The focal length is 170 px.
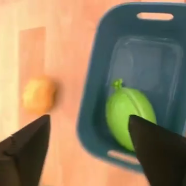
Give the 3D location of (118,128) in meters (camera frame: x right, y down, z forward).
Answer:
(0.026, 0.037, 0.177)

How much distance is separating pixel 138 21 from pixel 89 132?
133 mm

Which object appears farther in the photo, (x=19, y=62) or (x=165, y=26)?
(x=19, y=62)

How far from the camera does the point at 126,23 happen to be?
0.633 ft

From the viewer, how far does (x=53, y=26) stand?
0.801 feet

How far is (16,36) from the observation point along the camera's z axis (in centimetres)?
25.9

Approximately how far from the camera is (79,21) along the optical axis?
9.26 inches

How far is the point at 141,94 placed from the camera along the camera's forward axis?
0.586 feet

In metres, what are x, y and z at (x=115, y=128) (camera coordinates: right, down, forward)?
(0.023, 0.037, 0.179)

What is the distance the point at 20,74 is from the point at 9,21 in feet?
0.305

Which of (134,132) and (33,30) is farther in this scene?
(33,30)

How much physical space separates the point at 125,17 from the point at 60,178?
0.221 m

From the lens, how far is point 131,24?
0.195 meters

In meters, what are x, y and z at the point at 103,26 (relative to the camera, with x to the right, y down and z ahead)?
(0.010, -0.068, 0.175)

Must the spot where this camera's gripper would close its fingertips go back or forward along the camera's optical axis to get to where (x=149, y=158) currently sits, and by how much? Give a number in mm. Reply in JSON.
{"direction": "back", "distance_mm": 24}

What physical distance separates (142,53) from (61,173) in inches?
7.59

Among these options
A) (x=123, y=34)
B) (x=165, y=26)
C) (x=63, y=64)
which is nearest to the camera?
(x=165, y=26)

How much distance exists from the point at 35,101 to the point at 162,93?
0.153m

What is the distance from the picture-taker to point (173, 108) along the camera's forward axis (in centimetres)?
19.4

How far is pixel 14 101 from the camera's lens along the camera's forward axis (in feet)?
0.834

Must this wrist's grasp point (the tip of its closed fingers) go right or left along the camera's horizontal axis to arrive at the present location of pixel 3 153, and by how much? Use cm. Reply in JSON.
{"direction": "left", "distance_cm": 3.0}

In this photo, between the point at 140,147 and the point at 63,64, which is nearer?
the point at 140,147

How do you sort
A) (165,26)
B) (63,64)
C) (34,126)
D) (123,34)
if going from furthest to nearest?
1. (63,64)
2. (123,34)
3. (165,26)
4. (34,126)

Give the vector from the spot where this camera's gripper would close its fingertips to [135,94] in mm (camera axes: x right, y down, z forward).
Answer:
(45, -19, 67)

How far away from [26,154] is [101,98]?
5.97 inches

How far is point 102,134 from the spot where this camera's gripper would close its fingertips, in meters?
0.100

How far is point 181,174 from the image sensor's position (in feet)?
0.216
